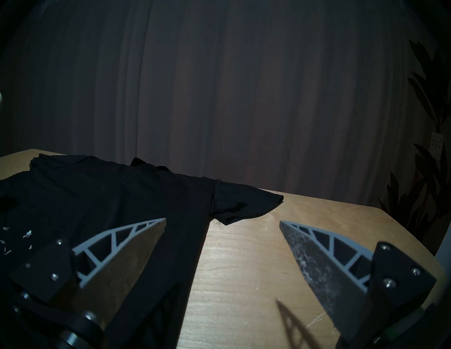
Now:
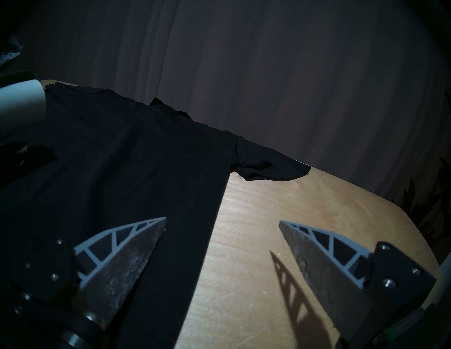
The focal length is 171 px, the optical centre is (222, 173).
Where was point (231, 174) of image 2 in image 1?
[211, 222]
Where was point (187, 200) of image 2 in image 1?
[174, 258]
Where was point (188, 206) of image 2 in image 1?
[175, 263]
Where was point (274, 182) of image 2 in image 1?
[250, 220]
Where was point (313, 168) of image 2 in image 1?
[287, 194]
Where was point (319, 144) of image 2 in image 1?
[295, 164]
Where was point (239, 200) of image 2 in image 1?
[220, 246]
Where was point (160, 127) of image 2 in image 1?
[142, 189]
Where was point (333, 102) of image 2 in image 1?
[298, 123]
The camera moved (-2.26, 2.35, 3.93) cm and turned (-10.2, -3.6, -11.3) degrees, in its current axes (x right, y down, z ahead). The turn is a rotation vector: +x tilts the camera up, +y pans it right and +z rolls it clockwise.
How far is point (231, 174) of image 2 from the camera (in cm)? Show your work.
Match in image 1: (211, 222)
Lens distortion: small
With the camera's turn undone = (211, 222) rotated by (10.2, 3.6, 11.3) degrees = (216, 188)
Shift in x = 216 − 231 = -15 px
Pixels from centre = 216 − 222 = -6 px
Depth = (focal length × move right − pixels from centre × move ahead) / shift = (171 × (-2.26) − (-6) × 3.93) / (-15) = (-386.46 − (-23.58)) / (-15) = -362.88 / (-15) = 24.2 cm
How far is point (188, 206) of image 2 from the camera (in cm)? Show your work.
Match in image 1: (175, 263)
Lens distortion: too large to triangulate
Depth by eye ≈ 14.7 cm
